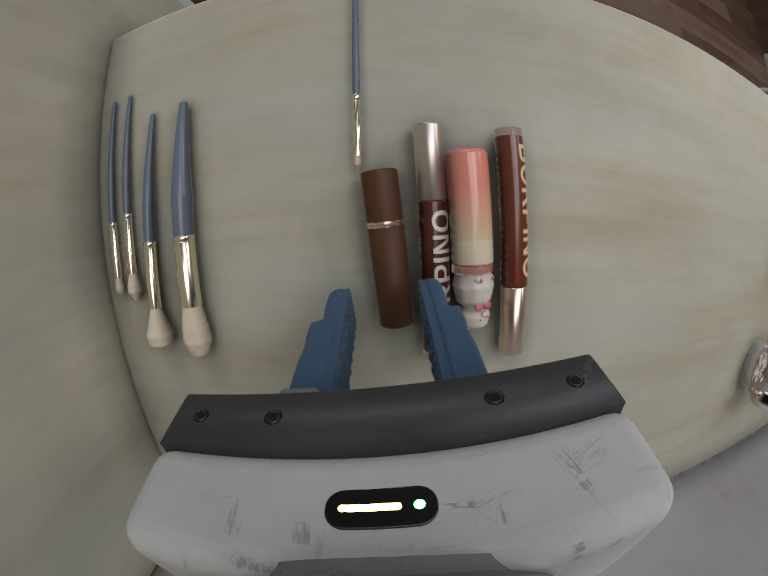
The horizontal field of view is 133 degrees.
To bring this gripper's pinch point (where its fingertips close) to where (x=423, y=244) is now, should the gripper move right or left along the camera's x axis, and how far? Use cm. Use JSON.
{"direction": "right", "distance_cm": 2.0}

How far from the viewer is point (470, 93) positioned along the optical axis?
0.553 ft

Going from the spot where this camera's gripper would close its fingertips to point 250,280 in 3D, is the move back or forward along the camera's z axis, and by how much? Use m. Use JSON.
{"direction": "forward", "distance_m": 0.034}

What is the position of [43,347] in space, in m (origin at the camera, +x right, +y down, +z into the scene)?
(-0.222, 0.039, 0.131)

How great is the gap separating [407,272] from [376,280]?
0.057 ft

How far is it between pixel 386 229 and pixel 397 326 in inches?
2.10

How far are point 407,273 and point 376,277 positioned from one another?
0.67 inches

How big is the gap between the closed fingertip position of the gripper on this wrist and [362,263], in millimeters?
39

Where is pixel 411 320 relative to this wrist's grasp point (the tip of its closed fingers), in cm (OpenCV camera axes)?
(1.4, 1.2, 2.1)

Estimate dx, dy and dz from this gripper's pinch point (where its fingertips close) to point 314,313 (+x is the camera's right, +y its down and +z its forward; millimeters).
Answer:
(-44, 9, 38)

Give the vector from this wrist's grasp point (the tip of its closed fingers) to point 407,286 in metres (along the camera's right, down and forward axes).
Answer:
(0.012, -0.008, 0.016)

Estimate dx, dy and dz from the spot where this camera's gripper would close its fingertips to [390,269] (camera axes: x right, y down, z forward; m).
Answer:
(0.002, -0.017, 0.011)

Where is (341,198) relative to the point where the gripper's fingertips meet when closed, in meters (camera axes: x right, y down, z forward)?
(-0.026, -0.058, 0.022)

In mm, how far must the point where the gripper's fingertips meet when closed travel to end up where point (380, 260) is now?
24

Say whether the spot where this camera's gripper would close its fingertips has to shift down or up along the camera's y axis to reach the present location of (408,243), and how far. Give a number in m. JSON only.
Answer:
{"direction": "up", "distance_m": 0.033}

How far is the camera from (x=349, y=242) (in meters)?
0.191

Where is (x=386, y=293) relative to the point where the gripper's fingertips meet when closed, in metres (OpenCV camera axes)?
(0.000, -0.004, 0.014)

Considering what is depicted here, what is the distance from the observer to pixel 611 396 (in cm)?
5.9

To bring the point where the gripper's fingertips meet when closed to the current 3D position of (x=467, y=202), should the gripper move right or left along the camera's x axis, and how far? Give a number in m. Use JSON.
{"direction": "right", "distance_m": 0.042}

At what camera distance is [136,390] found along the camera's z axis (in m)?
0.225
